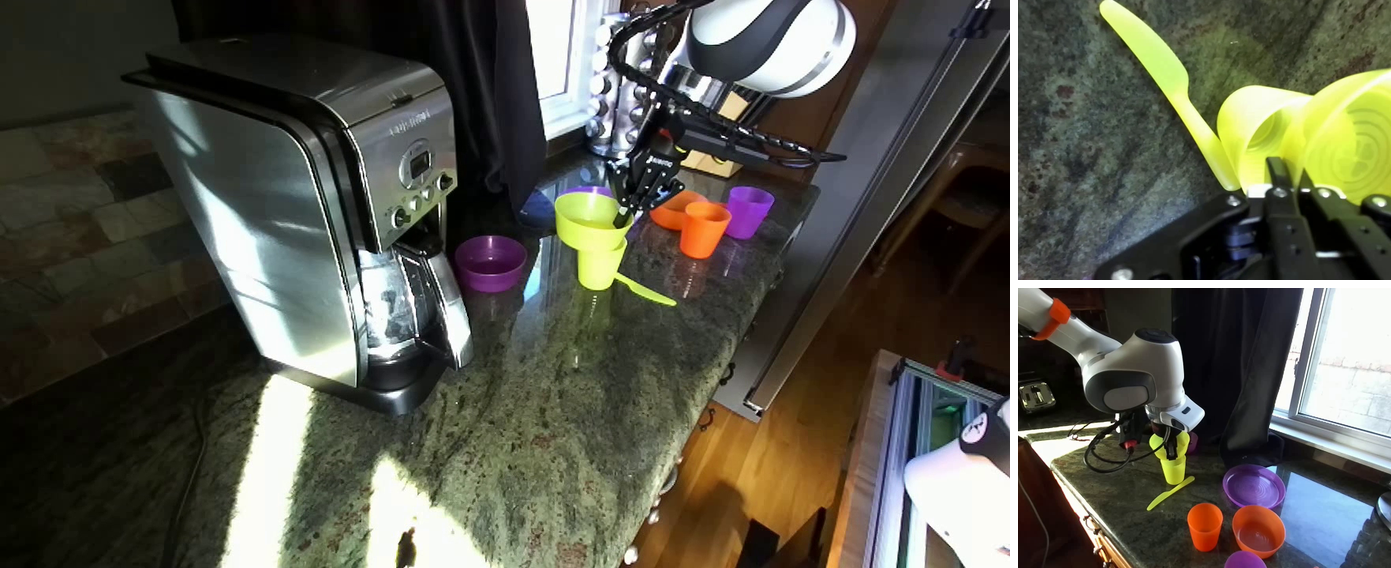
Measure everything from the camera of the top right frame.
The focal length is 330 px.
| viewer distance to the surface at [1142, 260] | 9 cm. |
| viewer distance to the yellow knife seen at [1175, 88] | 24 cm. |
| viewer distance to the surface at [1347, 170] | 21 cm. |
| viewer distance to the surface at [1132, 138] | 25 cm. |
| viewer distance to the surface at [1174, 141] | 26 cm. |
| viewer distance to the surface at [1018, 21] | 21 cm. |
